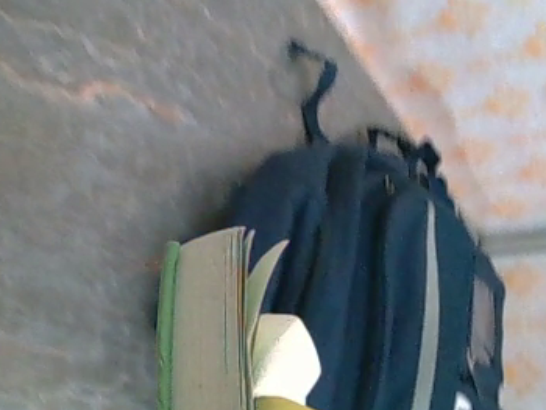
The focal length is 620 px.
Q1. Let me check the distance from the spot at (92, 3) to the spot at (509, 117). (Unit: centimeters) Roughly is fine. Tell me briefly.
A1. About 56 centimetres.

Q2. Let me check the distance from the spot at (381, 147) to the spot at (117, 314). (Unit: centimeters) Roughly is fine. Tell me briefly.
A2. About 41 centimetres.

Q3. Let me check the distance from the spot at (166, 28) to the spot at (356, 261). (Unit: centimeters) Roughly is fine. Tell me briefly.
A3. About 20 centimetres.

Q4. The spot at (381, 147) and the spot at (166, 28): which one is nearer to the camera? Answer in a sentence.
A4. The spot at (166, 28) is closer to the camera.

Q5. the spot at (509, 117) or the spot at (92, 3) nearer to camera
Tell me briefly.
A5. The spot at (92, 3).

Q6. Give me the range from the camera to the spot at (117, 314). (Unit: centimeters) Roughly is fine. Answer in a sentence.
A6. The depth is 34 centimetres.

